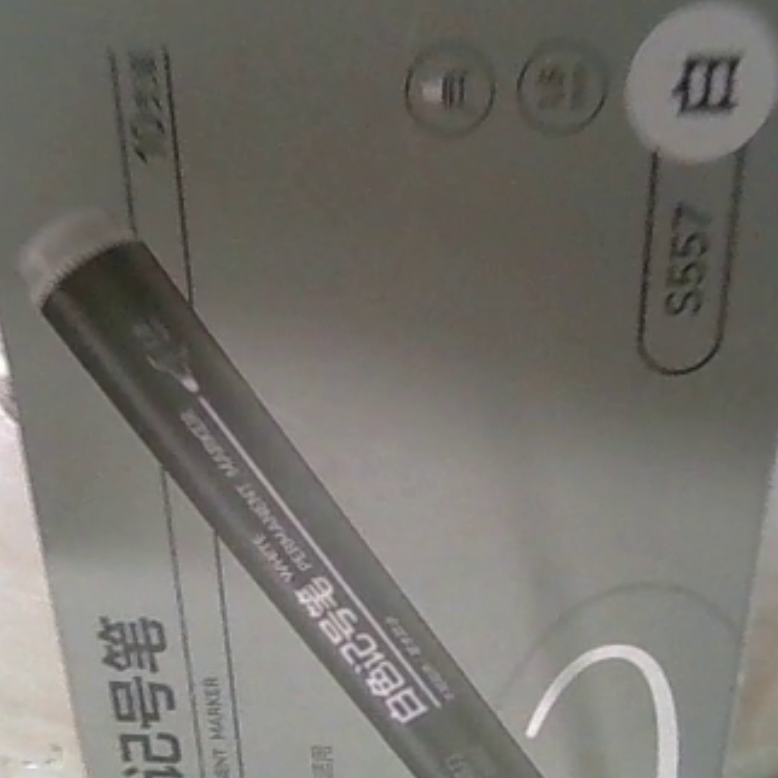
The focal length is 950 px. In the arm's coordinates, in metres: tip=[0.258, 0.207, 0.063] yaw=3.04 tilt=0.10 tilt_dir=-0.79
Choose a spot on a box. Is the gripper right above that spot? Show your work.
Box: at (387, 390)
Spot straight below the gripper: (380, 611)
Offset right in the image ~ 0.001 m
Offset up in the image ~ 0.029 m
Image right, in the arm's axes = (cos(yaw), sin(yaw)) = (cos(3.04), sin(3.04)) = (-0.995, 0.101)
Image up, in the arm's axes = (-sin(yaw), cos(yaw)) = (-0.101, -0.995)
Move = offset right * image right + offset up * image up = 0.001 * (-0.995, 0.101) + 0.029 * (-0.101, -0.995) = (-0.004, -0.029) m
Target = tip + move = (0.258, 0.207) + (-0.004, -0.029) = (0.254, 0.178) m
Length of the move = sqrt((-0.004)**2 + (-0.029)**2) = 0.029 m
Lined up (within 0.02 m)? 0.029 >= 0.02, so no
